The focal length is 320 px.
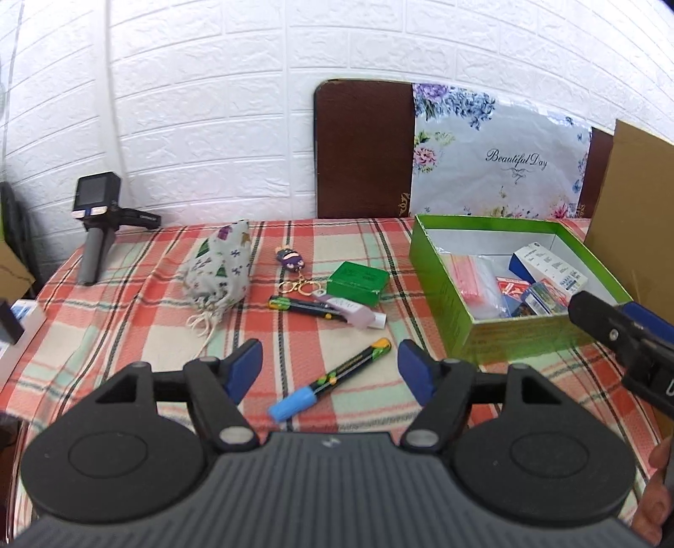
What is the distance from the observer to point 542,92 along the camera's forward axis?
463 mm

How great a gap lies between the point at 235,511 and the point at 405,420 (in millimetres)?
239

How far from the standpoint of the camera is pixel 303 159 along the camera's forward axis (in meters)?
0.525

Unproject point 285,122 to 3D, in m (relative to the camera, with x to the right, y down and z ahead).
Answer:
(-0.072, -0.251, 0.484)

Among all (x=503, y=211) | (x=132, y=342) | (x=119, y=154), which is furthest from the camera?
(x=503, y=211)

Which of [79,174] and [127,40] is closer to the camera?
[127,40]

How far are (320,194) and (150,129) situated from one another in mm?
339

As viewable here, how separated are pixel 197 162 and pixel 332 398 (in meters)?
0.455

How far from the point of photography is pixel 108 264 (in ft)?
1.420

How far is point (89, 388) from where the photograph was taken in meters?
0.242

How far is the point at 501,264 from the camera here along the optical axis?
0.434 m

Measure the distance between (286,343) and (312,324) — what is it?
0.132 ft

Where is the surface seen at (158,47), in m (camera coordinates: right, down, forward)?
(-0.287, -0.378, 0.371)

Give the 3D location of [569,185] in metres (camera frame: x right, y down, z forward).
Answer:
(0.567, -0.202, 0.558)

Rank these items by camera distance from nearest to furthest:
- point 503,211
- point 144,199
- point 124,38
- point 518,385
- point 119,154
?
point 518,385
point 124,38
point 119,154
point 144,199
point 503,211

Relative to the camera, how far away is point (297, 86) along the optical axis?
0.451 metres

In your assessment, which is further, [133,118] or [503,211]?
[503,211]

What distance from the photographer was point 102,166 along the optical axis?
468 millimetres

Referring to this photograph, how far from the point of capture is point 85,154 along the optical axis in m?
0.447

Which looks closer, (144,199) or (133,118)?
(133,118)

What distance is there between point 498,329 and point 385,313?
125mm

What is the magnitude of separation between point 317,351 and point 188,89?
463 millimetres

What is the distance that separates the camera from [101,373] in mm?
260
